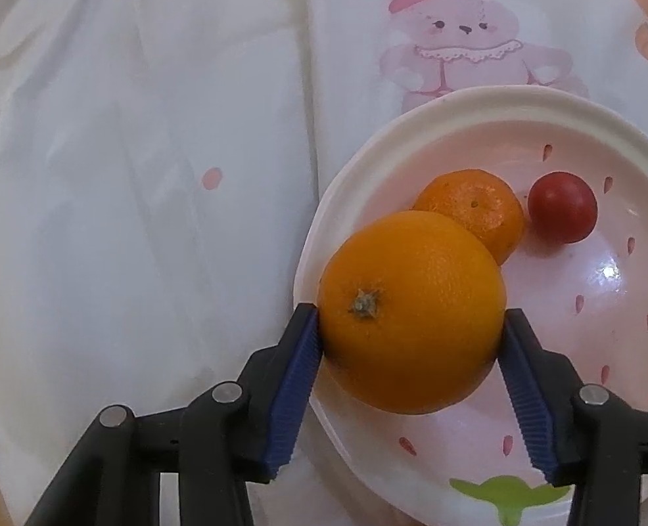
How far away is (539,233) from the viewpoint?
0.515 feet

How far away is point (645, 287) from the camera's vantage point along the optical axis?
15.1 cm

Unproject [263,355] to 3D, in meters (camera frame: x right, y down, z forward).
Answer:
(-0.015, 0.023, 0.097)

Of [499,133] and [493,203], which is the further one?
[499,133]

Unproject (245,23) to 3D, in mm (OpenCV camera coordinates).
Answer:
(-49, -127, 191)

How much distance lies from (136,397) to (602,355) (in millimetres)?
207

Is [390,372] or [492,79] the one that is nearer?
[390,372]

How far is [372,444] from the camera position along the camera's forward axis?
0.139 m

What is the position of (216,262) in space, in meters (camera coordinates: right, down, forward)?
(-0.045, 0.000, 0.164)

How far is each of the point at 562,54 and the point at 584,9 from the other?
4.9cm

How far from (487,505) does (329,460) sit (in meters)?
0.064

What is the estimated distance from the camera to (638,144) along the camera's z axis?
5.68 inches

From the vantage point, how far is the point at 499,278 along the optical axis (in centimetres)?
10.9

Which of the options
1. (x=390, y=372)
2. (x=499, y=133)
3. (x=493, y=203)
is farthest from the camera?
(x=499, y=133)

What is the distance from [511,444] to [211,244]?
0.152 meters

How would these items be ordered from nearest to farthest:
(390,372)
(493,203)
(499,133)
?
(390,372)
(493,203)
(499,133)

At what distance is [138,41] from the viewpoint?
0.196 metres

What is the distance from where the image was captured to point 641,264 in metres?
0.153

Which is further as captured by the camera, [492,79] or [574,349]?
[492,79]

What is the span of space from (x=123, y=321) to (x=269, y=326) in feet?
0.224

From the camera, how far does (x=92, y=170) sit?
177 millimetres

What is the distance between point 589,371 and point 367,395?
113mm

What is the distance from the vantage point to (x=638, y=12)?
0.171 metres
